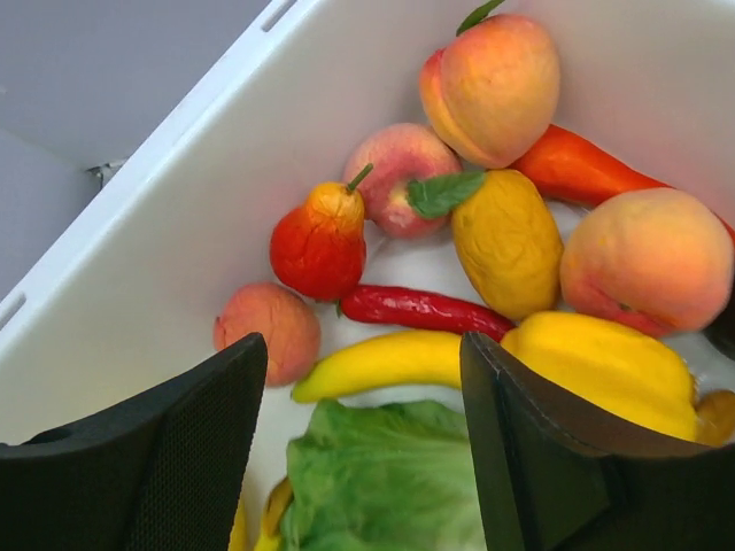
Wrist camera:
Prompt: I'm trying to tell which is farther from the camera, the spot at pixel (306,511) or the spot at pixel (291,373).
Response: the spot at pixel (291,373)

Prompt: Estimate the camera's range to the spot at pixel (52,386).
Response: roughly 268 mm

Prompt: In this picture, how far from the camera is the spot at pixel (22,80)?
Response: roughly 353 mm

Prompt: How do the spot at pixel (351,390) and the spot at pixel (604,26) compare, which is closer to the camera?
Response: the spot at pixel (604,26)

